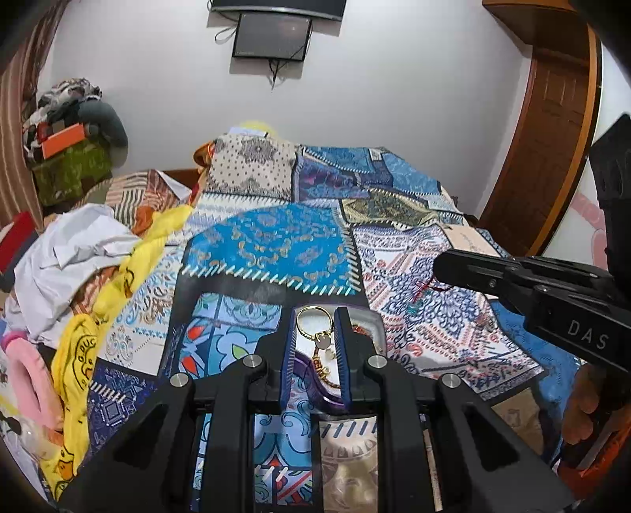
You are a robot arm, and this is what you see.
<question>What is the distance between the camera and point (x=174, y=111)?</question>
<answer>1093 millimetres</answer>
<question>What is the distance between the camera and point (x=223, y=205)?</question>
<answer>521 millimetres</answer>
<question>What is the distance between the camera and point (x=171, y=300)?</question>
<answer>239 millimetres</answer>
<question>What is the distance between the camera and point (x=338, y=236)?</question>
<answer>374 millimetres</answer>
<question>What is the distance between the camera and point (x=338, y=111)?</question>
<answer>1326 millimetres</answer>
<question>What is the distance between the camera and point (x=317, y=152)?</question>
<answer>746 millimetres</answer>
